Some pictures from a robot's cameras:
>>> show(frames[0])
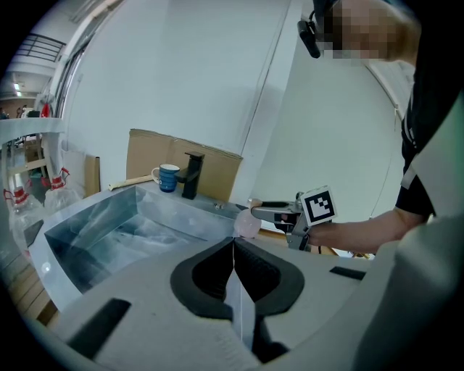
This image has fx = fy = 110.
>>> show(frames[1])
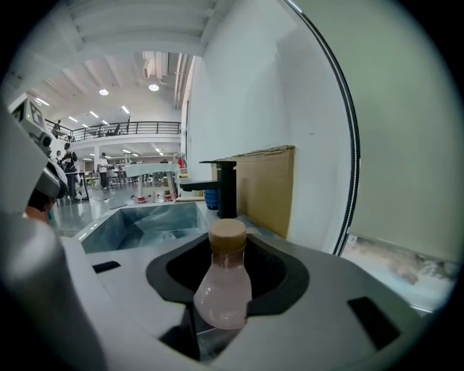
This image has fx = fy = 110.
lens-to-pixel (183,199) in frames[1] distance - 49.7 centimetres.
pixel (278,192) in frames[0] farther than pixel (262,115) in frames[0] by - 33.3 centimetres.
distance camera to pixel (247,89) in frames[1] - 35.5 centimetres.
